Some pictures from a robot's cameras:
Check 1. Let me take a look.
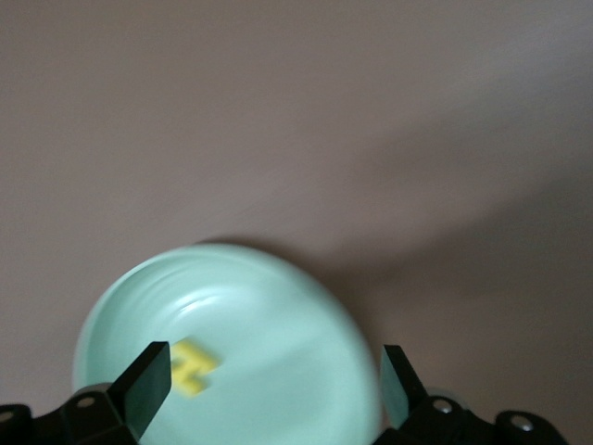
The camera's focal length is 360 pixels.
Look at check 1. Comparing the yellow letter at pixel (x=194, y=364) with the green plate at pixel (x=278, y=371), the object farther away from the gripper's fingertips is the yellow letter.
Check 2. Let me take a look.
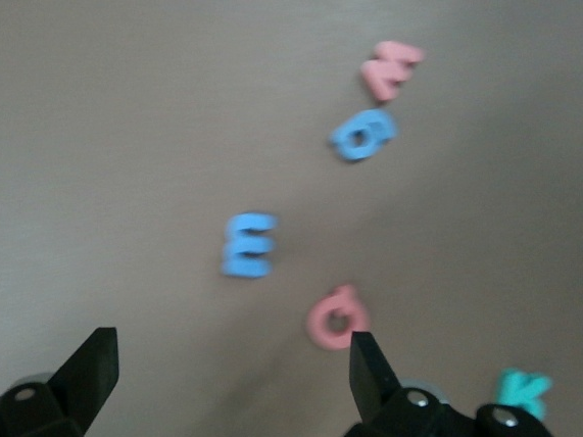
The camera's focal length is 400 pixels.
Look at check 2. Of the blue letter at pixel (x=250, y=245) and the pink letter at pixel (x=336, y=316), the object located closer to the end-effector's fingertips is the blue letter.
